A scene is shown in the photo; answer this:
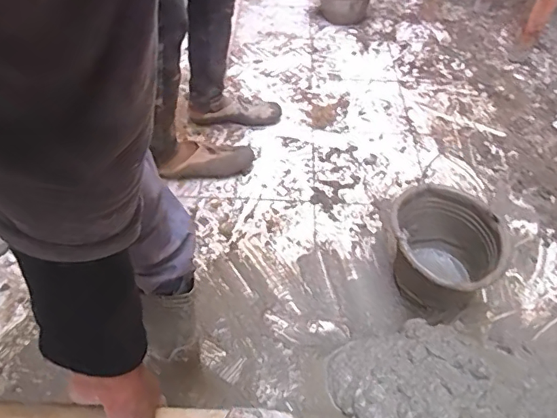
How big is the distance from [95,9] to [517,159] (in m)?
1.35

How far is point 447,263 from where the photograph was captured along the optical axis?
1099mm

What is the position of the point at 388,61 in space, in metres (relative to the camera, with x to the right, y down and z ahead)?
(0.390, -0.525, 1.728)

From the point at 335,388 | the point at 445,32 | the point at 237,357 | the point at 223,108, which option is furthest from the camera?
the point at 445,32

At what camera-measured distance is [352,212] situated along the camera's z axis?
1220 mm

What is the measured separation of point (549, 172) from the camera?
1301 millimetres

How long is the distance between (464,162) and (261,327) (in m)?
0.74

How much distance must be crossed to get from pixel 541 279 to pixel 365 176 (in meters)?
0.48

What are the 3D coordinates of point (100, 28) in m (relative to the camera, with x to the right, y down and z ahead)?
(-0.078, -0.080, 0.215)

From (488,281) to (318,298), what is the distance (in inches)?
13.20

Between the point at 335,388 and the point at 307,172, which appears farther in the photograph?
the point at 307,172

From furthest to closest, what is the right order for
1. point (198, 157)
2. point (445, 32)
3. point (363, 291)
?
point (445, 32)
point (198, 157)
point (363, 291)

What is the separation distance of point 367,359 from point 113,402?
35.7 cm

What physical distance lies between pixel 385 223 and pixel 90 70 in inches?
40.50

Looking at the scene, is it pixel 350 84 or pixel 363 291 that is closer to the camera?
pixel 363 291

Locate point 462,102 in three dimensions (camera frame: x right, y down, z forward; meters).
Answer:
(0.576, -0.332, 1.522)

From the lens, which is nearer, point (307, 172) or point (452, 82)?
point (307, 172)

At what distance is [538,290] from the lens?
104.9cm

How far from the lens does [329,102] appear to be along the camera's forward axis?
5.047 ft

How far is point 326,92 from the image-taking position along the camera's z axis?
1.58 m

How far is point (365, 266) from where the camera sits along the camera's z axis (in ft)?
3.62

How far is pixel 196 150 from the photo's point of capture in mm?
1278

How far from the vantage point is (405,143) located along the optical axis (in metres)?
1.40
